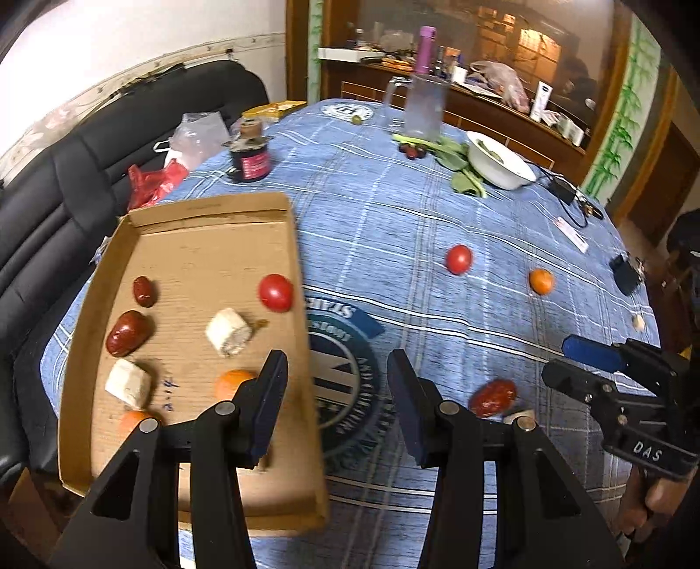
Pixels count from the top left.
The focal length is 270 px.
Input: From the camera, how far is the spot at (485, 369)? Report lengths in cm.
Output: 20.9 cm
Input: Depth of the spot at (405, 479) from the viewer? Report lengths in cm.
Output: 15.4 cm
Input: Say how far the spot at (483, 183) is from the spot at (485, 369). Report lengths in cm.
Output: 34.5 cm
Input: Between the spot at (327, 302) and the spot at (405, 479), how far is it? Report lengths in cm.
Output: 16.5 cm
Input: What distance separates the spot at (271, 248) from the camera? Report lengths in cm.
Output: 27.4 cm
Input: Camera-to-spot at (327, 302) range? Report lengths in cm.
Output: 24.4 cm
